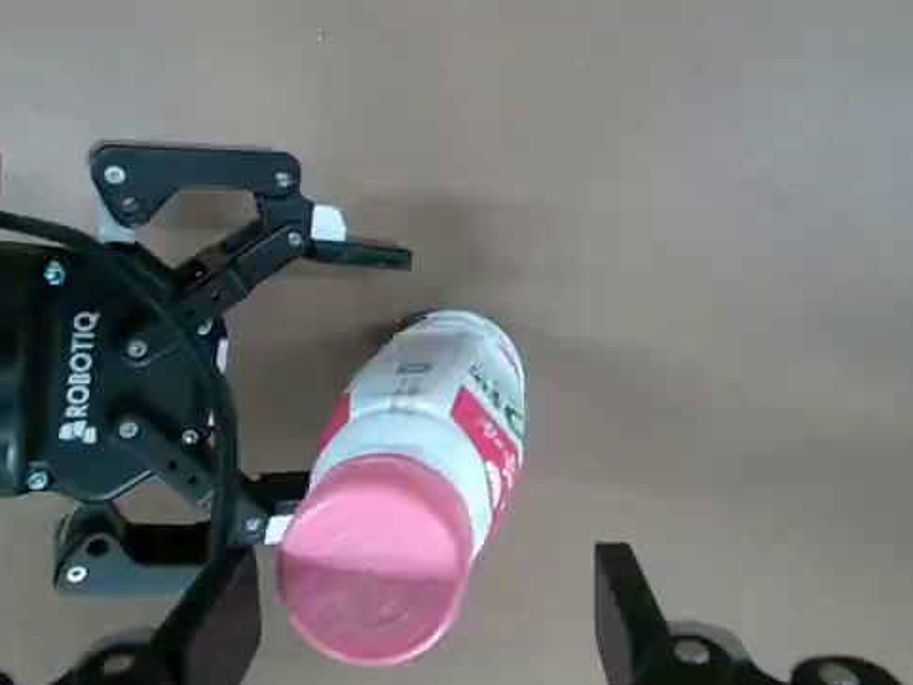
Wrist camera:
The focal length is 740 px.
Is the bottle off the gripper's direction of travel by a distance greater than 40 mm? (Y/N) -> N
Imagine sliding the bottle at (416, 471) to where the pink cap at (378, 543) is: how far left/right, up/down and forward/back does it go, by the camera's axes? In millimetres, please. -> 7 mm to the left, then 12 mm down, then 12 mm back
